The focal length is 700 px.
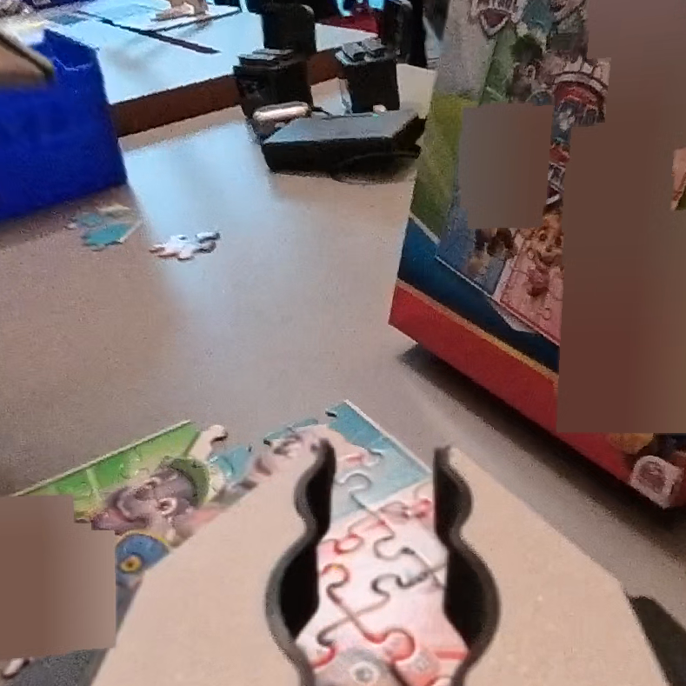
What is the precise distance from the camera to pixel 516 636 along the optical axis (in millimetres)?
79

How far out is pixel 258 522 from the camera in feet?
0.34

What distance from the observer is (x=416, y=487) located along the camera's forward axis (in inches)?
10.83

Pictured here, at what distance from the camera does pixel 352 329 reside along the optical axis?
15.72 inches

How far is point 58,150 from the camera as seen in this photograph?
2.191 ft

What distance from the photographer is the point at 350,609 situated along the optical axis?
0.23 m
